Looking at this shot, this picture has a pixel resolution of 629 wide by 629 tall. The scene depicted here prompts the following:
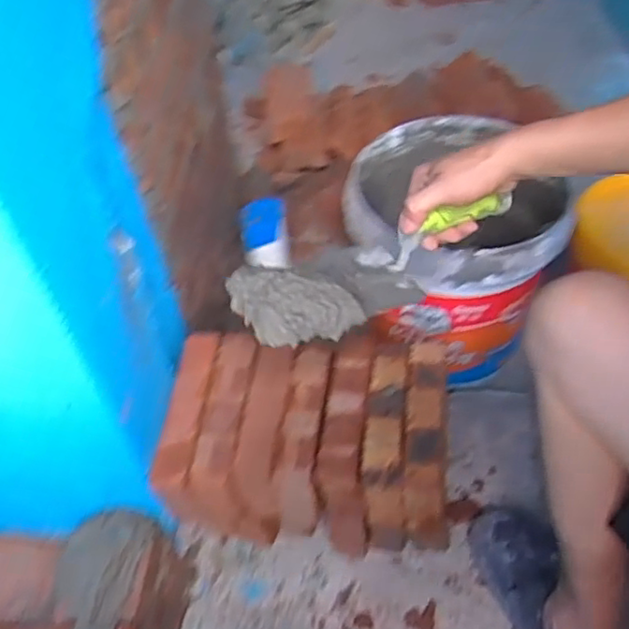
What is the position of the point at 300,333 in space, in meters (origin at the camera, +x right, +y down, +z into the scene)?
(-0.012, 0.017, 0.587)

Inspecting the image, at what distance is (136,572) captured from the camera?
0.75m

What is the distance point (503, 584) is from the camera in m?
0.81

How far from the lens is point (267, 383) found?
0.85 m

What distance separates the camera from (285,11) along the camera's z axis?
72.28 inches

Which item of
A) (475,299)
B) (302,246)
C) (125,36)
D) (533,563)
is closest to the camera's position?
(125,36)

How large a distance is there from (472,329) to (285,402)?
31.1cm

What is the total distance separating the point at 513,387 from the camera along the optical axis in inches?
42.11

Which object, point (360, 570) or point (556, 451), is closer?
point (556, 451)

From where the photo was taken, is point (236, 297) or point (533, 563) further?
point (533, 563)

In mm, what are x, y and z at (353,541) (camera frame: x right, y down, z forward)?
(53, 308, 878)

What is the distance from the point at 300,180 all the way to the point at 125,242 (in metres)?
0.80

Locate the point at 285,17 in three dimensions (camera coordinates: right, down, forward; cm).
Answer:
(-8.2, -85.0, 185.3)

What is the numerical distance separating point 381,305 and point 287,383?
0.25 meters

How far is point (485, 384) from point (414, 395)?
31.1 centimetres

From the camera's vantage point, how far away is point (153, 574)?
0.78 metres

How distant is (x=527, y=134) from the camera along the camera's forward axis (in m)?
0.59

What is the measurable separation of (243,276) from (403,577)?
0.49 metres

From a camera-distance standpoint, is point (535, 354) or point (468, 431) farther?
point (468, 431)

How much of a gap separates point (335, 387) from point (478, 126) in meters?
0.51

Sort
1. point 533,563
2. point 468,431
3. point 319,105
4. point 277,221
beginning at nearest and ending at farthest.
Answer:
point 533,563
point 468,431
point 277,221
point 319,105

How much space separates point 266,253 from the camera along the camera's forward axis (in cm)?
119.1

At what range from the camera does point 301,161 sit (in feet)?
4.83
